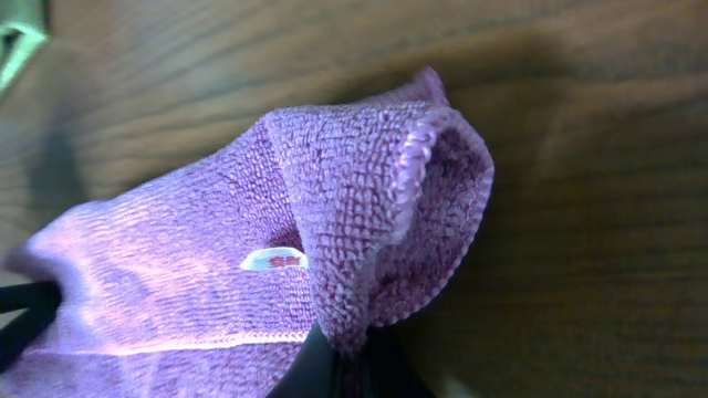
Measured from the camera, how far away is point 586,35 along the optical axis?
0.267 feet

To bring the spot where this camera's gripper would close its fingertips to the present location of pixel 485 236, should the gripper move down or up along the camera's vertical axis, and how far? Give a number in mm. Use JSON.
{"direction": "up", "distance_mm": 25}

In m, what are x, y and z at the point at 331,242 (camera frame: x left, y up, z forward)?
(0.004, -0.010, 0.079)

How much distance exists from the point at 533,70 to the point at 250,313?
118mm

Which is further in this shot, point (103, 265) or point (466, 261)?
point (103, 265)

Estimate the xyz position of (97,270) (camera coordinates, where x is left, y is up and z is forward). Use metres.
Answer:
(0.131, -0.038, 0.184)

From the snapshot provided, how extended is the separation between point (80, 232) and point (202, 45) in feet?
0.380

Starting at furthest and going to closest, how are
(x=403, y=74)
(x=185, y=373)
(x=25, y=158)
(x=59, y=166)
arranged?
(x=25, y=158) → (x=59, y=166) → (x=185, y=373) → (x=403, y=74)

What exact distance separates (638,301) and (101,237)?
211mm

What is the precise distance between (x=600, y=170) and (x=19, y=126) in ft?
1.275

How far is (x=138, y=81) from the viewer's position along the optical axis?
18.9cm

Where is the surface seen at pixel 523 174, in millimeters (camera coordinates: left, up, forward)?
(-42, 6, 88)

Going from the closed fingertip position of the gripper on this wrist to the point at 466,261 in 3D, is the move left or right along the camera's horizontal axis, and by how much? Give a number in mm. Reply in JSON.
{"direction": "right", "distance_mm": 31}

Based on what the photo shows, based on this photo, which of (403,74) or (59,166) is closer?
(403,74)

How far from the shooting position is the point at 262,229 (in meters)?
0.125

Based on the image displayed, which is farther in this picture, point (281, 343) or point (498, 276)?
point (281, 343)

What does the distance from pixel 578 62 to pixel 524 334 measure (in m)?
0.065

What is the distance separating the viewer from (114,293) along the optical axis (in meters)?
0.179

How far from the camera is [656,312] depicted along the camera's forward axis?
7.3 centimetres

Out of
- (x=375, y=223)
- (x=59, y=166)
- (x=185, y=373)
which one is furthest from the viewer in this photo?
(x=59, y=166)

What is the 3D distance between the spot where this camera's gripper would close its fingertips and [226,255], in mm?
64

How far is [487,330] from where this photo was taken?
9.1 centimetres

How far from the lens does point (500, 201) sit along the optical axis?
0.090 metres

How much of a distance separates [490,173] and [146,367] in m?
0.168

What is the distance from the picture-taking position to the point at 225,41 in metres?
0.151

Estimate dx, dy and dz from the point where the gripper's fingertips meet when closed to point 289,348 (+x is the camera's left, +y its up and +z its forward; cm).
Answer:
(2.0, -1.6, 2.5)

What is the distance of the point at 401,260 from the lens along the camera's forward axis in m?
0.090
